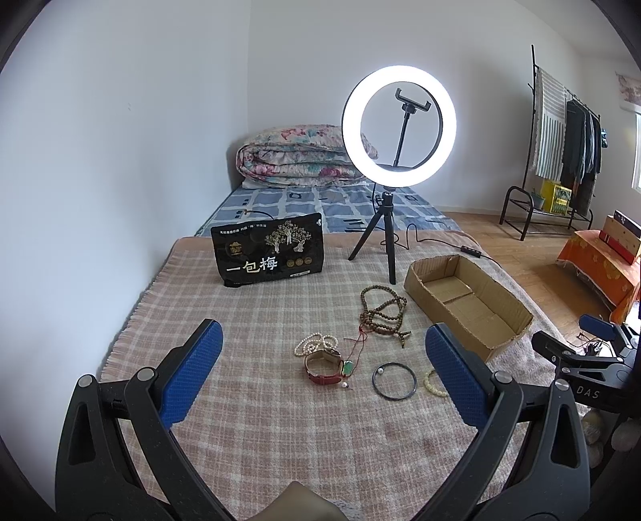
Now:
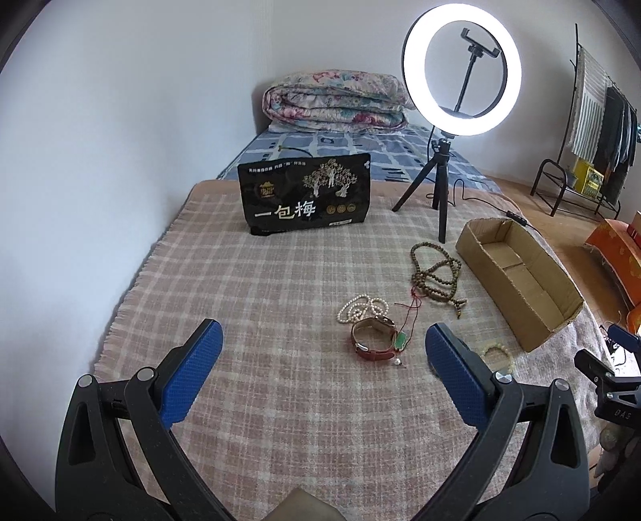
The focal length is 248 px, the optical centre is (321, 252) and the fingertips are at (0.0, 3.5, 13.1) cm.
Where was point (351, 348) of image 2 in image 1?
[305, 375]
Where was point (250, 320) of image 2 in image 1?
[224, 356]
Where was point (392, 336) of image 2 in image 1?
[338, 365]
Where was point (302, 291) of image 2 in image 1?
[266, 332]
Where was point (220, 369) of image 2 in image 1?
[201, 394]
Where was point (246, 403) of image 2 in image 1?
[221, 419]
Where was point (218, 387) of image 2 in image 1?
[199, 407]
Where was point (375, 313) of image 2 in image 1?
[326, 347]
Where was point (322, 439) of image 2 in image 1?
[283, 447]
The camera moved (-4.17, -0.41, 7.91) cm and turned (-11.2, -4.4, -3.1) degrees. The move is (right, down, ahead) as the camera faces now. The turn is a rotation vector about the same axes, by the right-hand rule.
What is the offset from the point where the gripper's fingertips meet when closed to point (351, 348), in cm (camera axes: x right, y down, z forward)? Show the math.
In image 1: (305, 375)
Lens distortion: too large to triangulate
Estimated depth ≈ 29.1 cm
Right of the camera ≈ 3.8 cm
Down from the camera ≈ 12.0 cm
Offset = (right, down, depth) - fingertips = (3.8, 12.0, 29.1) - (0.0, 3.5, 13.1) = (3.8, 8.5, 16.0) cm
Is that point where the fingertips would close? no
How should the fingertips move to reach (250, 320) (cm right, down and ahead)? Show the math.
In image 1: (224, 356)
Lens distortion: too large to triangulate
Estimated depth ≈ 31.7 cm
Right of the camera ≈ -9.6 cm
Down from the camera ≈ 9.2 cm
Offset = (right, down, depth) - fingertips = (-9.6, 9.2, 31.7) - (0.0, 3.5, 13.1) = (-9.6, 5.7, 18.6) cm
Is that point where the fingertips would close? no
